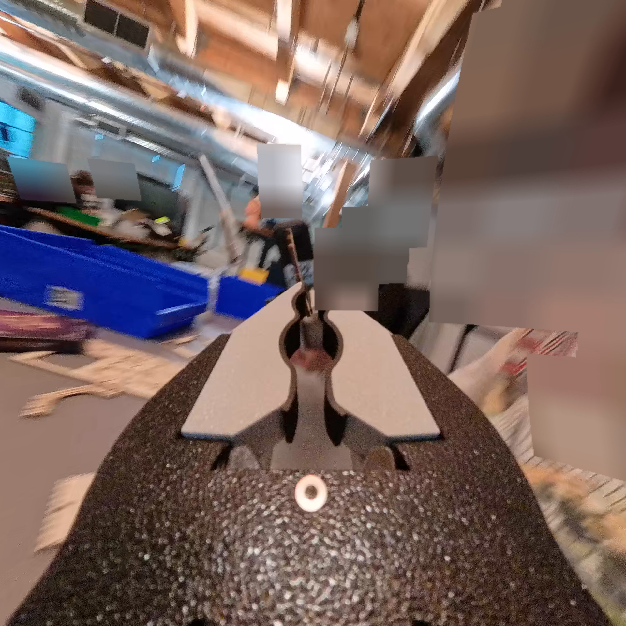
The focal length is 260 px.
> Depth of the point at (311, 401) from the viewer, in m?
0.39 m
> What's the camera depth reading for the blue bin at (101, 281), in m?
0.40 m
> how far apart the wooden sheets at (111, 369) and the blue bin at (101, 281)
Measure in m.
0.16 m
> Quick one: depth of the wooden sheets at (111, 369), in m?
0.31 m
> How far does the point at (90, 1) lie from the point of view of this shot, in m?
2.63 m
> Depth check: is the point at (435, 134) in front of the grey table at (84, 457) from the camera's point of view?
no
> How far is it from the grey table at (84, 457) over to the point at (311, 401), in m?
0.26 m
